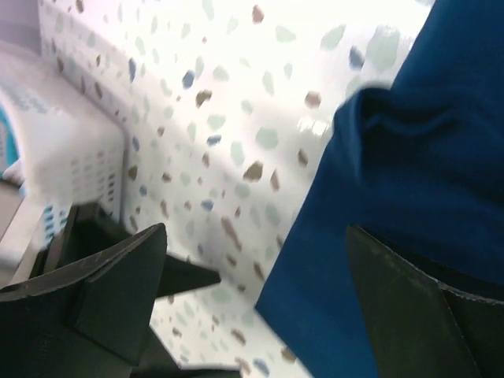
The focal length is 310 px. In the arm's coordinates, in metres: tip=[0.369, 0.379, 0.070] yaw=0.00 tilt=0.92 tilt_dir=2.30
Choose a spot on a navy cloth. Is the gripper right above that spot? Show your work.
Navy cloth: at (410, 171)
Where the gripper would land: (305, 211)
Gap right in the picture ≈ 0.055 m
Gap up in the picture ≈ 0.030 m
Picture right, in the arm's axes = (cos(yaw), sin(yaw)) = (cos(0.00), sin(0.00)) = (1.000, 0.000)
Picture up, in the arm's axes = (-sin(yaw), cos(yaw)) = (0.000, 1.000)
Move = gap right * picture right + gap up * picture up = 0.055 * (1.000, 0.000) + 0.030 * (0.000, 1.000) = (0.055, 0.030) m
New position = tip + move = (0.369, 0.379) + (0.055, 0.030) = (0.424, 0.409) m
Length of the move = sqrt(0.055^2 + 0.030^2) = 0.063 m
Lined up (within 0.02 m)? 0.063 >= 0.02, so no
